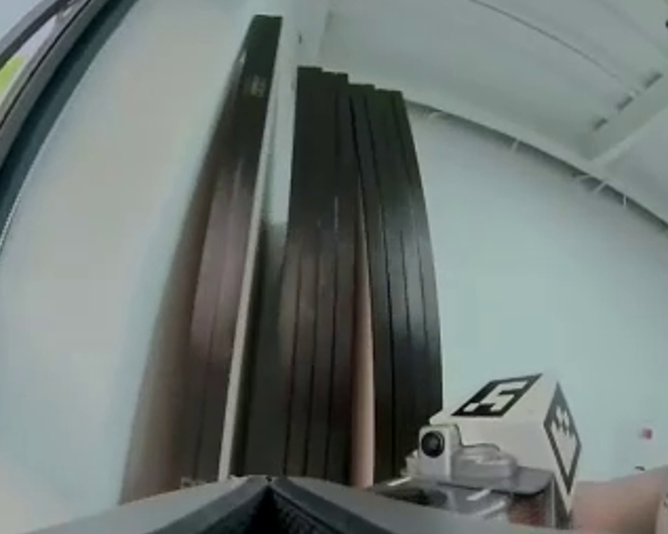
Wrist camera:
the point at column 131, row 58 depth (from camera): 479 millimeters
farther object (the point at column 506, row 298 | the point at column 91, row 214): the point at column 506, row 298
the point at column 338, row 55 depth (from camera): 1848 millimeters
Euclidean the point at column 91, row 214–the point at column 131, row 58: 338 millimeters
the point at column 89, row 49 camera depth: 429 millimeters
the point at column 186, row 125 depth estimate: 458 millimeters
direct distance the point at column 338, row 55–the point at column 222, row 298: 1967 millimeters
